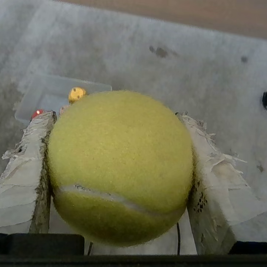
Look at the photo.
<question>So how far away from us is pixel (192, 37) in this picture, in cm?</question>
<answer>92.6 cm</answer>
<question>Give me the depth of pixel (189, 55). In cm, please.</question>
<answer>88.9 cm</answer>
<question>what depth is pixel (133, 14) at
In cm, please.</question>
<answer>97.3 cm</answer>
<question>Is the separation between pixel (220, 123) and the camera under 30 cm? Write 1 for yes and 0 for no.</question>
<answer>0</answer>
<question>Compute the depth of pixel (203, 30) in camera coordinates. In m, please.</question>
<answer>0.942 m</answer>
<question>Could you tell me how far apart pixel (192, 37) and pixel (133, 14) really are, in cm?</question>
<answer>25.3 cm</answer>
